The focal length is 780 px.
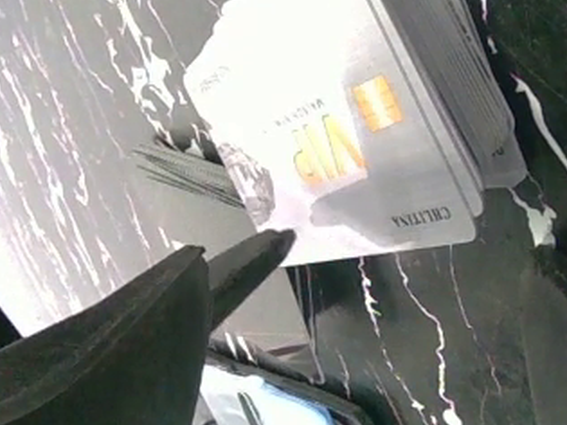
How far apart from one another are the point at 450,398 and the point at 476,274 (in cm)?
4.9

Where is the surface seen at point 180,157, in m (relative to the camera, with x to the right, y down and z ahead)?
(-0.034, -0.019, 0.270)

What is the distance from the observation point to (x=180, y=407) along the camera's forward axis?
128 mm

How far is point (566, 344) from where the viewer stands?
0.112 m

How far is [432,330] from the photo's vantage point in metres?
0.192

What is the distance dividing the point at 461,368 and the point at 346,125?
78 mm

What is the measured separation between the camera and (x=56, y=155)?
0.446 m

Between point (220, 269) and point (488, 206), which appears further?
point (220, 269)

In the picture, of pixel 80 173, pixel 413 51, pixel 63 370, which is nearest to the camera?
pixel 63 370

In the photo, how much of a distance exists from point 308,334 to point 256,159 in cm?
9.1

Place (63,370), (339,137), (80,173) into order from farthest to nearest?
(80,173) → (339,137) → (63,370)

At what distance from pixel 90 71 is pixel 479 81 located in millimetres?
226

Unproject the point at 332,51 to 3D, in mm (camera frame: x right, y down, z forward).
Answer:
(9, -29, 137)

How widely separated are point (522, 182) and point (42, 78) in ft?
1.009

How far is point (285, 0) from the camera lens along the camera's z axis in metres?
0.141

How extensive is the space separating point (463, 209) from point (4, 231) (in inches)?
27.63

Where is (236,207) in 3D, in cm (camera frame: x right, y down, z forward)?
(-1.2, -0.2, 22.2)

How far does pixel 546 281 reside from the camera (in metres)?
0.123

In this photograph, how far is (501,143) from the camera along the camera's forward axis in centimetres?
13.4

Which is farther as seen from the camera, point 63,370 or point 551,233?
point 551,233

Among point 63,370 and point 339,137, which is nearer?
point 63,370

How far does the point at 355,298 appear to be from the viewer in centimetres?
22.0

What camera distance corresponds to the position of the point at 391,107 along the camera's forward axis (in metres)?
0.131
